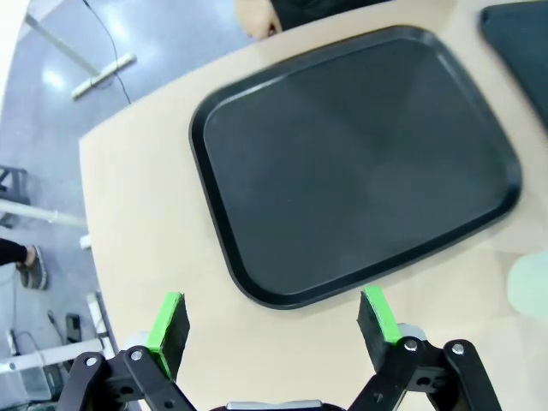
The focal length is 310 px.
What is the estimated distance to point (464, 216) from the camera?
282 mm

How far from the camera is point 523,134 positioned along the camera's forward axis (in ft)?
0.932

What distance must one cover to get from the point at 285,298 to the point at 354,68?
0.895 ft

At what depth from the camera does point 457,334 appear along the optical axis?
26.3cm

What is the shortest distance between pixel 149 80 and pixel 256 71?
1396 mm

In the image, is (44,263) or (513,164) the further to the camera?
(44,263)

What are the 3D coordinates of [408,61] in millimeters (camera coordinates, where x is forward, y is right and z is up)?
(326, 166, 184)

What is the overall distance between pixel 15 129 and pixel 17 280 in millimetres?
1119

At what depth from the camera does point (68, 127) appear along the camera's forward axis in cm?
153.2

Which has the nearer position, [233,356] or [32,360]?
[233,356]

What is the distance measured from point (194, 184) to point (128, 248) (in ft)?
0.377

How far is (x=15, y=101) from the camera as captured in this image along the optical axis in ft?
5.785

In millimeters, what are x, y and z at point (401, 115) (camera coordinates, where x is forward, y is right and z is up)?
(315, 142, 106)

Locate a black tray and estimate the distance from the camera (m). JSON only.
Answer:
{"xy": [351, 163], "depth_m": 0.316}

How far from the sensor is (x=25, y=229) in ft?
4.756

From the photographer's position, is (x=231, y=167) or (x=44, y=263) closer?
(x=231, y=167)

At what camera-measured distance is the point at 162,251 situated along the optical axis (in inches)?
13.37

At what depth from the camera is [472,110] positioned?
0.983 feet
